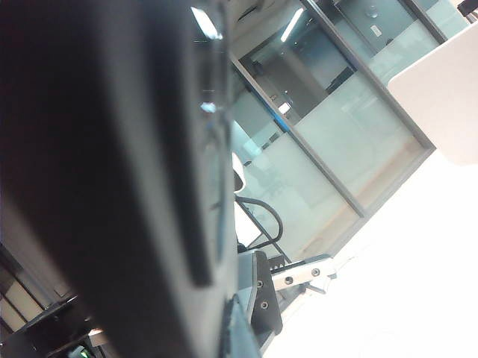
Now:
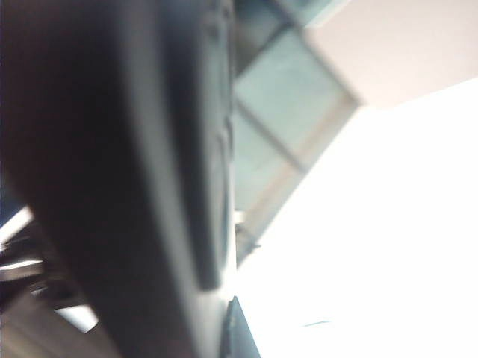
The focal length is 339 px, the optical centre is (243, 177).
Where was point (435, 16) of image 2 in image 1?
out of view
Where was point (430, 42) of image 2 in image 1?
out of view
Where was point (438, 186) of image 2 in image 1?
out of view
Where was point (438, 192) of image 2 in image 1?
out of view
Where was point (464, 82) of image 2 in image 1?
out of view
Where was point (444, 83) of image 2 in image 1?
out of view
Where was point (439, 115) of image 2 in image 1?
out of view
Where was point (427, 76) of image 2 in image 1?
out of view
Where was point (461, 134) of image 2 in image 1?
out of view
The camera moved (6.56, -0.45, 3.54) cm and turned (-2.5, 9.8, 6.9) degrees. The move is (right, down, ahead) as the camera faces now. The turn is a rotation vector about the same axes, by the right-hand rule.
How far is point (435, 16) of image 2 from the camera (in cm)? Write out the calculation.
In image 1: out of view, so can't triangulate
Depth by eye ≈ 68.3 cm
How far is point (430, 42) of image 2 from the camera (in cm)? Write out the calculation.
In image 1: out of view, so can't triangulate
Depth by eye ≈ 72.7 cm
